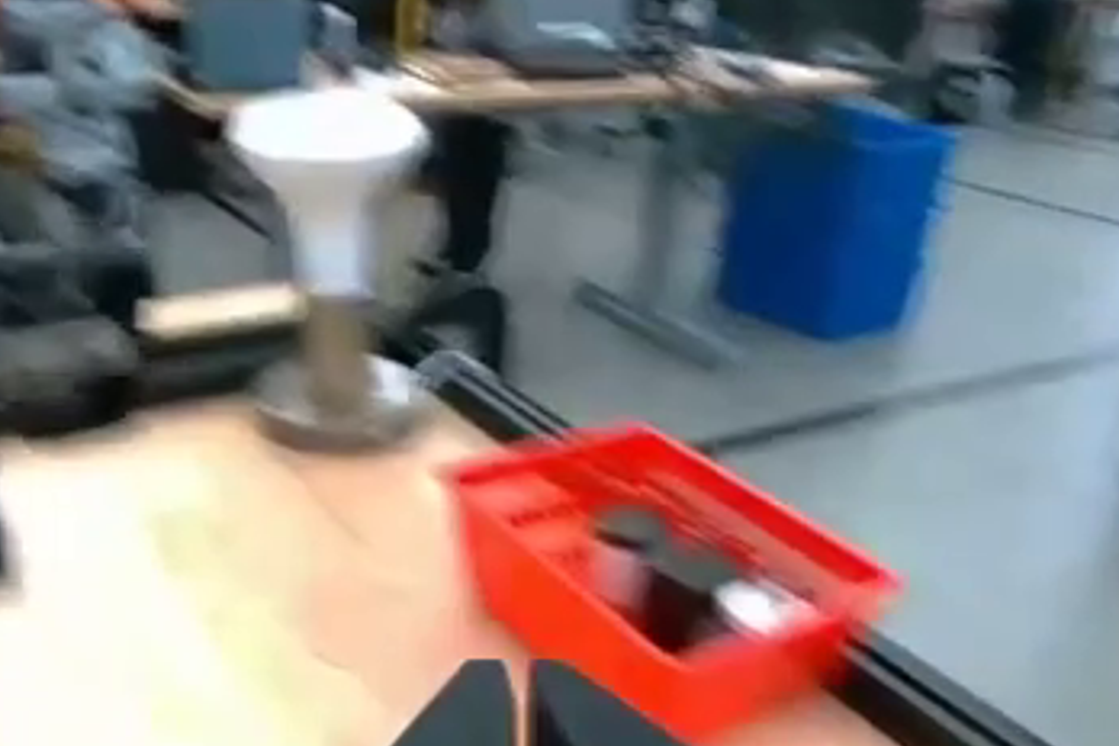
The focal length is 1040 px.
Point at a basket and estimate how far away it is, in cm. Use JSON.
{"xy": [532, 490], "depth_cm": 46.2}
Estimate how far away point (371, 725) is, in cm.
38.7
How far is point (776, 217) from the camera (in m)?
3.051
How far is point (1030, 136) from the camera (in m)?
5.113
